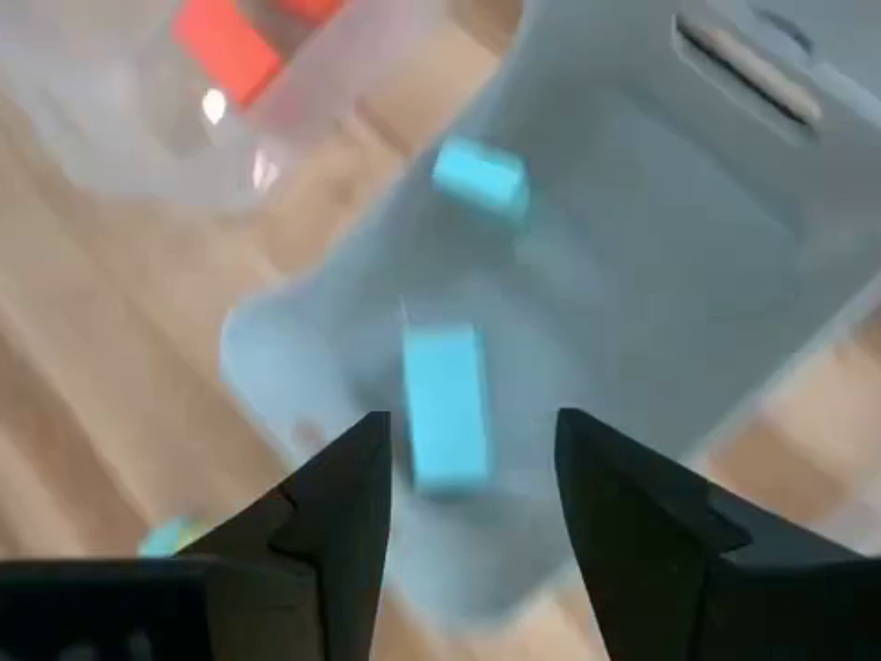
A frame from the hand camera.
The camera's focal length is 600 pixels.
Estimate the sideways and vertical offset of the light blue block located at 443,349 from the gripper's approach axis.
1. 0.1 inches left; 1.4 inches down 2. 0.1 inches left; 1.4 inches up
1
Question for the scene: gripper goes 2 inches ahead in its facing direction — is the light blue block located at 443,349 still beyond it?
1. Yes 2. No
1
